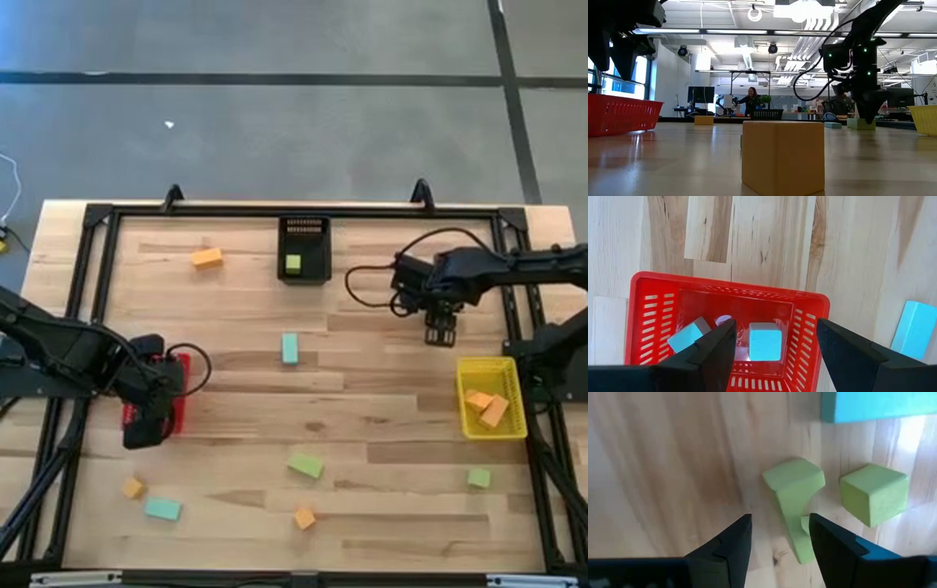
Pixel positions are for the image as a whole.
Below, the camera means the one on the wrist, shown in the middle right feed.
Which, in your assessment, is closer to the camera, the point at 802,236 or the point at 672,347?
the point at 672,347

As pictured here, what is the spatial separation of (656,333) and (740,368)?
0.09 meters

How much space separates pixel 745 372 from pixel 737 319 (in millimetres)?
60

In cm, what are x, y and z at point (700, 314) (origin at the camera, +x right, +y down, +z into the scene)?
(-6.6, 2.1, 19.4)

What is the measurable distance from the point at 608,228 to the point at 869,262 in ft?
0.91

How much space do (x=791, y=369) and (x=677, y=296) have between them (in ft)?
0.46

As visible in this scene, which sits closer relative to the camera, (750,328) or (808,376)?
(808,376)

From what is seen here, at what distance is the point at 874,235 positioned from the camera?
0.20 m

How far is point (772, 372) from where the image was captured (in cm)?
20.5

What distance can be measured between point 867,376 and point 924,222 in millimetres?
231

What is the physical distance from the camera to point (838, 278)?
0.20 metres

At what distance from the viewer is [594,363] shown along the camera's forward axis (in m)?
0.19

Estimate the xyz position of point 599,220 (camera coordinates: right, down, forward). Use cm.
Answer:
(-16.2, -7.4, 18.2)

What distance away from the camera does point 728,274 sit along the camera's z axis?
0.20 m

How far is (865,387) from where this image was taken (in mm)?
65

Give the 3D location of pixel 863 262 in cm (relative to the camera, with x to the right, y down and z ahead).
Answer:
(11.3, -3.5, 20.5)

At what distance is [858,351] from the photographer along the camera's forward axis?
68 millimetres

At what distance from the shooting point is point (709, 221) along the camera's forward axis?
7.49 inches

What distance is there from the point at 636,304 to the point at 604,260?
0.303ft

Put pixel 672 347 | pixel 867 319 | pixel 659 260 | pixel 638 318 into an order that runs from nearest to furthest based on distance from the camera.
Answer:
pixel 638 318
pixel 672 347
pixel 659 260
pixel 867 319

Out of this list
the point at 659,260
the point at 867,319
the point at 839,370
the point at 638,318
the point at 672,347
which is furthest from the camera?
the point at 867,319

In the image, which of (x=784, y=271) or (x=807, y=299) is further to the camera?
(x=784, y=271)

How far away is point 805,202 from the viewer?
0.642ft
